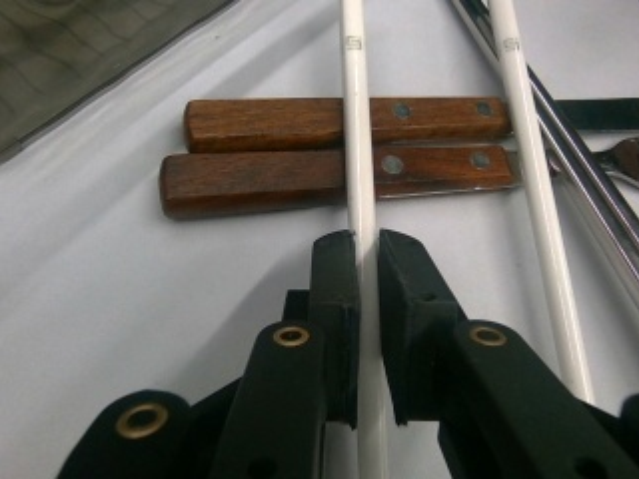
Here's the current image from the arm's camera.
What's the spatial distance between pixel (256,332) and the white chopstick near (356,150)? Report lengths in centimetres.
about 5.4 centimeters
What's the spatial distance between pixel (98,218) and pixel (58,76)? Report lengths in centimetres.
about 4.3 centimeters
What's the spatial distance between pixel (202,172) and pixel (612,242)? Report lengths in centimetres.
about 11.5 centimeters
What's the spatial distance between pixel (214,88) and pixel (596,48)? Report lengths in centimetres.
about 14.8 centimeters
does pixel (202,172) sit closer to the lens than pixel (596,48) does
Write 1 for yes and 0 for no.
1
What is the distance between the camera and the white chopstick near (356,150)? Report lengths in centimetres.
about 11.6 centimeters
